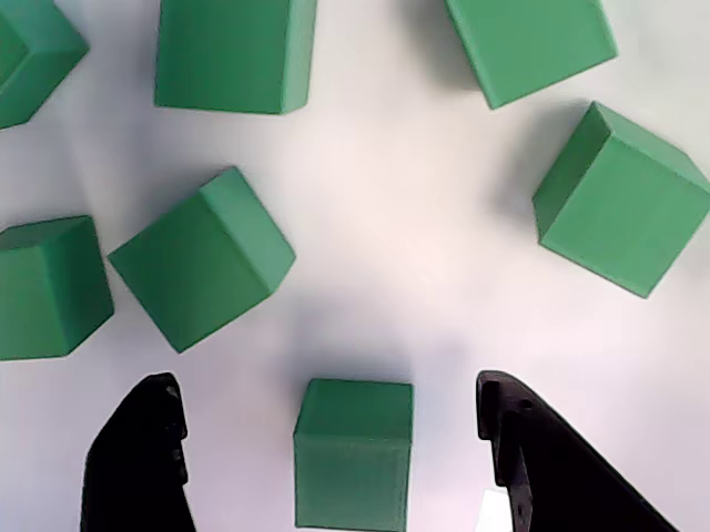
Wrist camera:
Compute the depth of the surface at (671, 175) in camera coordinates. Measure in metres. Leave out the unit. 0.093
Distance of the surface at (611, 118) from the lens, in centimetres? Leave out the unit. 10.1
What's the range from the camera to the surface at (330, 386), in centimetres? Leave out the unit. 12.5
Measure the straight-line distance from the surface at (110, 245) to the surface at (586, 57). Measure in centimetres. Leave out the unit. 10.3
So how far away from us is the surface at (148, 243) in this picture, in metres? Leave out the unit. 0.097
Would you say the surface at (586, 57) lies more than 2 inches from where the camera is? yes
